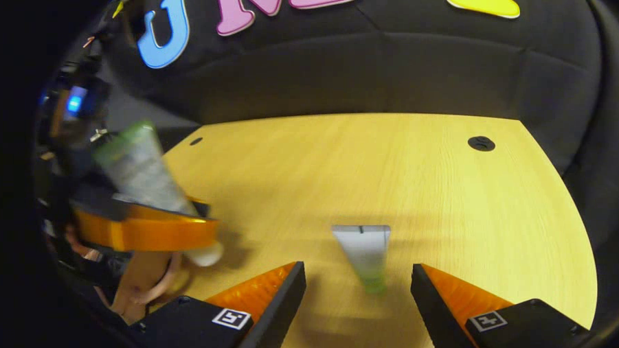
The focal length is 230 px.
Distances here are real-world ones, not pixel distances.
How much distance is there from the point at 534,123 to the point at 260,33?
0.714 m

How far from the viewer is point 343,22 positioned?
0.337m

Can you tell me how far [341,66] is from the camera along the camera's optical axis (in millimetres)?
430

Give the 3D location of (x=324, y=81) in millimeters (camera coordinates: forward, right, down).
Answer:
(478, 26, -248)

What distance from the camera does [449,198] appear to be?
0.808 ft

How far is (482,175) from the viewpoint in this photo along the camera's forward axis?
0.839 feet

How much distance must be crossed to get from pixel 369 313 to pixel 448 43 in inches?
19.96

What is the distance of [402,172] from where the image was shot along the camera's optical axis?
315 millimetres

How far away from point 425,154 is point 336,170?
15.7 centimetres

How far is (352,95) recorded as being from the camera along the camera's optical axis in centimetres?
48.7

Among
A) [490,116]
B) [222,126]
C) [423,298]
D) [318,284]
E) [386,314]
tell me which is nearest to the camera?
[423,298]

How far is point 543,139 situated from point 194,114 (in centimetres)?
113.5

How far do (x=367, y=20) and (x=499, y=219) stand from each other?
1.474 ft

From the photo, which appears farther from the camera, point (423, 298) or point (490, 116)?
point (490, 116)

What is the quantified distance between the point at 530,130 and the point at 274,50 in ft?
2.219

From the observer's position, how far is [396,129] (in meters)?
0.421

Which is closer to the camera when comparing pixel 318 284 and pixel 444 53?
pixel 318 284

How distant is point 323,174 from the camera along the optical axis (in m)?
0.366

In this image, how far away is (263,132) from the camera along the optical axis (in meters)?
0.590

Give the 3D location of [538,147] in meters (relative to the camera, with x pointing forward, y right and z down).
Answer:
(0.248, 0.439, -0.065)

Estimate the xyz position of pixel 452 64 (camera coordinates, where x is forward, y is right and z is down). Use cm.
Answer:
(32.2, 27.3, -25.9)

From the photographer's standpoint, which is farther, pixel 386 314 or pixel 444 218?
pixel 444 218

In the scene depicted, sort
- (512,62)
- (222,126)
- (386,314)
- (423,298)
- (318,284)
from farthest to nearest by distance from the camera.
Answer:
1. (222,126)
2. (512,62)
3. (318,284)
4. (386,314)
5. (423,298)
